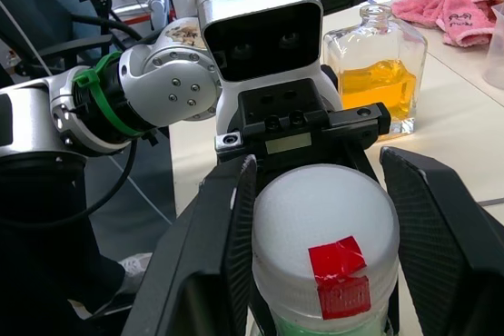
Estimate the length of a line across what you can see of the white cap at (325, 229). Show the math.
Physical span ~ 4.2 cm
Endpoints: (325, 164), (325, 330)
Span in pixels = 330 - 164 = 166 px
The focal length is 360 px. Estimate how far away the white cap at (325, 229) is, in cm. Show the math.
Depth = focal length * physical span / span in pixels = 360 * 4.2 / 166 = 9.1 cm
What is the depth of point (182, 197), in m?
0.350
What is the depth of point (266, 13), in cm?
11.5
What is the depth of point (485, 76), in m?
0.472
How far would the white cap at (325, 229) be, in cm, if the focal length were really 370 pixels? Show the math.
Depth = focal length * physical span / span in pixels = 370 * 4.2 / 166 = 9.4 cm
